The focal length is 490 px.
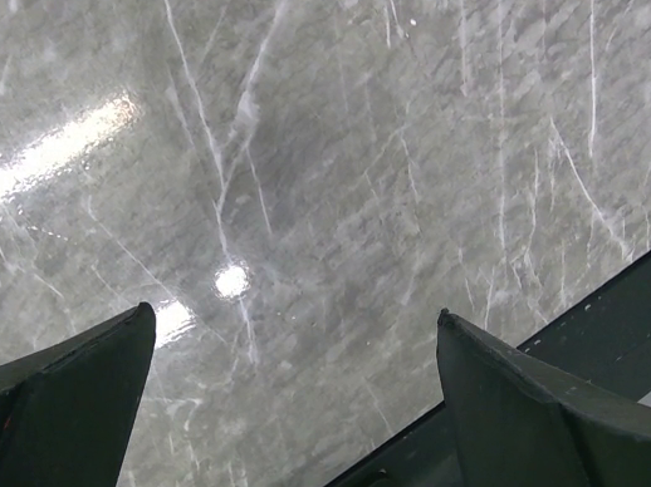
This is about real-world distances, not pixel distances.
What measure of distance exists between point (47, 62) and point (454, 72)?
24.8cm

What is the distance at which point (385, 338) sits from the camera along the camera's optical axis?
1.174 feet

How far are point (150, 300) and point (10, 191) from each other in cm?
9.9

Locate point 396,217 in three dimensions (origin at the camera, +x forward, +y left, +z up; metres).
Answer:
(0.342, -0.049, 0.018)

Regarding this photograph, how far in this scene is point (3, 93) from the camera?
262mm

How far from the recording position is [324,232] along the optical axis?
0.330 metres

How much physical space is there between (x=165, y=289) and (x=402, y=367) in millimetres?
182

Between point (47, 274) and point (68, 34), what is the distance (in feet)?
0.444

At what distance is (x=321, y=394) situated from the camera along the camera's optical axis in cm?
35.1

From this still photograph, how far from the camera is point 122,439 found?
124mm

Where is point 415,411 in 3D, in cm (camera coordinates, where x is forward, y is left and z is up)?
(37.7, -7.0, -13.0)

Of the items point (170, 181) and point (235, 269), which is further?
point (235, 269)

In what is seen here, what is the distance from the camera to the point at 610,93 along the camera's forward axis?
0.375 meters

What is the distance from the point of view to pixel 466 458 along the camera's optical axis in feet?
0.392

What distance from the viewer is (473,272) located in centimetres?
36.9

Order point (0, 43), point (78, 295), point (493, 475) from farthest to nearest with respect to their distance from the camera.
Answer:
point (78, 295) > point (0, 43) > point (493, 475)

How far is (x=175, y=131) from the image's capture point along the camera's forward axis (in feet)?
0.955

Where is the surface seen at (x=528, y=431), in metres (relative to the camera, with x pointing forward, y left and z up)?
(0.086, -0.036, -0.033)

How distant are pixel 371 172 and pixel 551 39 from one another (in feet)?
0.529

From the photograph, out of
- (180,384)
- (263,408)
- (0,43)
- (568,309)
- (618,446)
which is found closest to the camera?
(618,446)

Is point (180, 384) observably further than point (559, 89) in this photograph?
No

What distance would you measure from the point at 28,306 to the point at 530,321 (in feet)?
1.175

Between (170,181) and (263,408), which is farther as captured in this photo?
(263,408)
